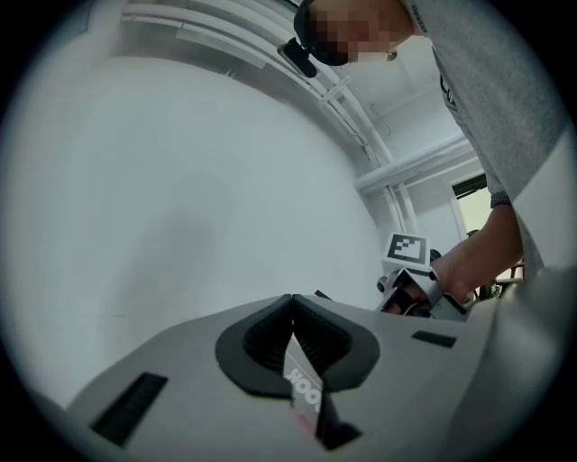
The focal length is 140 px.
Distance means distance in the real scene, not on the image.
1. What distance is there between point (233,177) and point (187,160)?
195 millimeters
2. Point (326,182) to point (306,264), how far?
691 millimeters
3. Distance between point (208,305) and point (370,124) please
2093 millimeters
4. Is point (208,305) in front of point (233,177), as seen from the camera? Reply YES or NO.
YES
